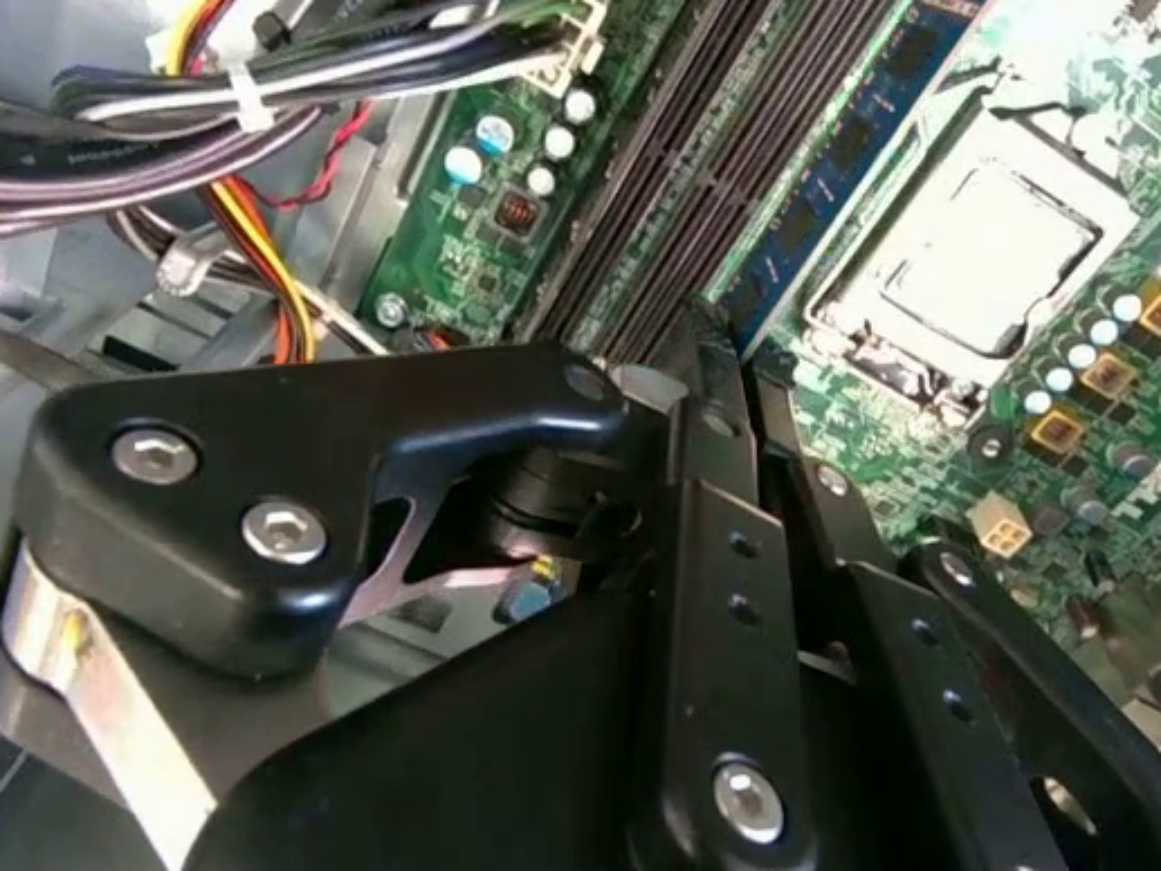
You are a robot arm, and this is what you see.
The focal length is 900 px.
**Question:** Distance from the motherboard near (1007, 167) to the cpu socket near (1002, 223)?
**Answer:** 1.2 cm

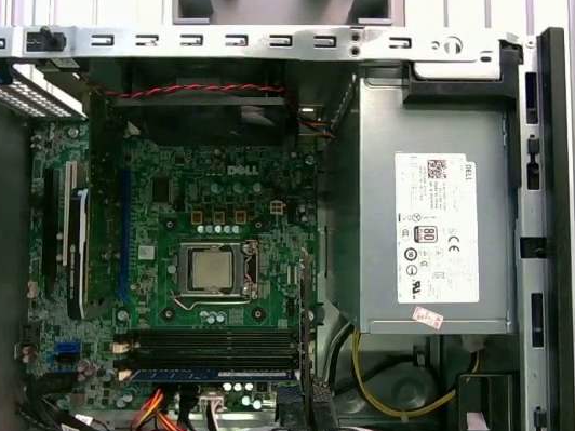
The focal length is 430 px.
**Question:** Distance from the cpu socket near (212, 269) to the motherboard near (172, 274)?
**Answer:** 3.4 cm

